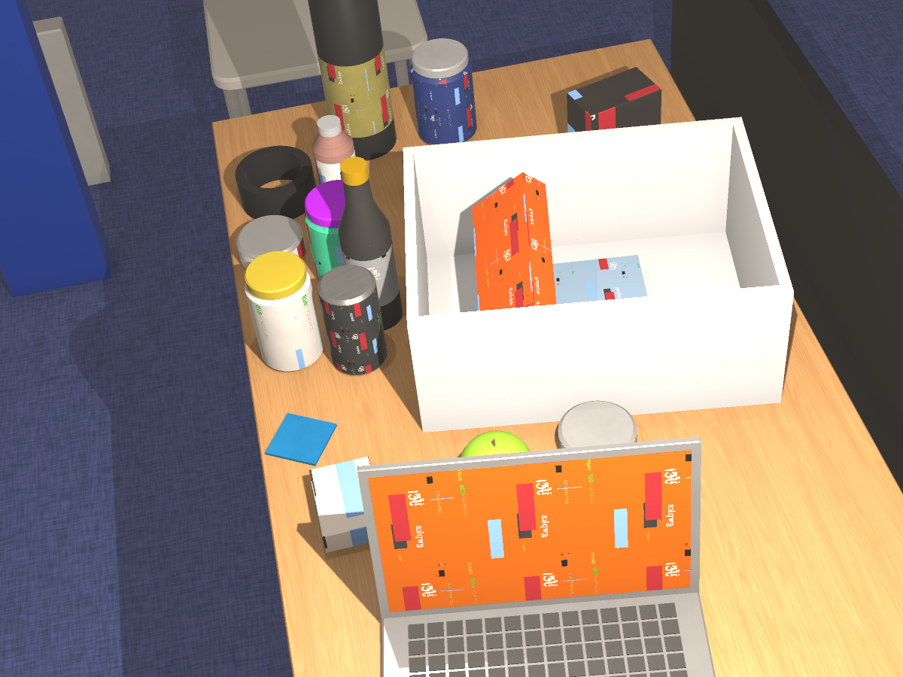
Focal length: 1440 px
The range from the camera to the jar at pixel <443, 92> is 190 centimeters.
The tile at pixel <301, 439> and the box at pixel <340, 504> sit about 13 centimeters from each other.
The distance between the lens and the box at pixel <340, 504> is 151 centimeters.
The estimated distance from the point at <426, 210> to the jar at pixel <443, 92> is 22 centimeters.
